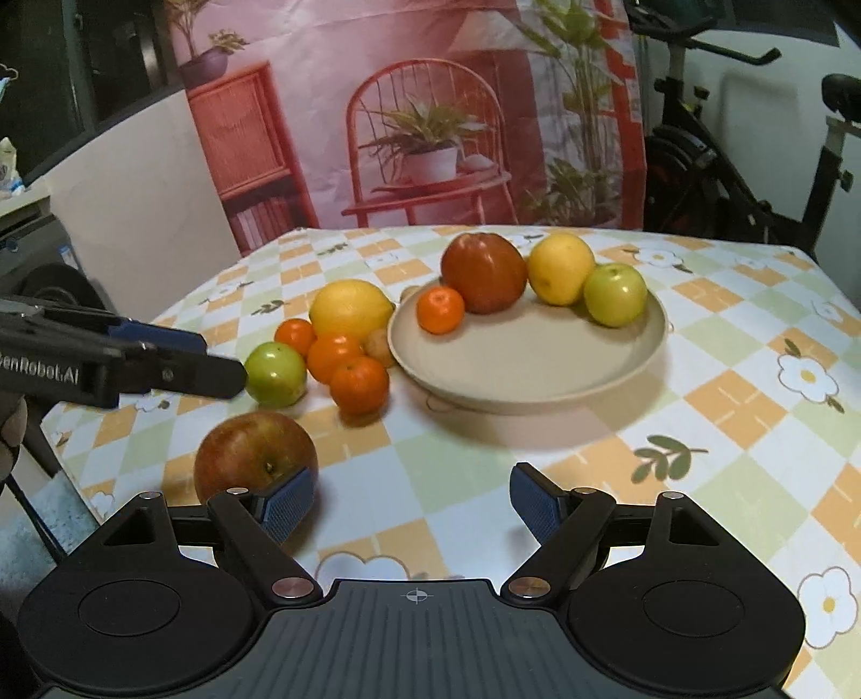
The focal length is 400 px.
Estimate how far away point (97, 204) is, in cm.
92.0
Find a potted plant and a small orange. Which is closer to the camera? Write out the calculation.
Potted plant: pixel (207, 66), depth ≈ 61.9 cm
Small orange: pixel (440, 309), depth ≈ 28.9 cm
Depths: 28.9 < 61.9
Closer to the camera: small orange
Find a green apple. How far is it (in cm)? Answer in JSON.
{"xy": [614, 290], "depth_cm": 24.3}
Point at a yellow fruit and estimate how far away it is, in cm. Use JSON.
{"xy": [560, 263], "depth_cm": 27.0}
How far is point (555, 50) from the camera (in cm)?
76.4
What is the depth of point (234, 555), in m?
0.068
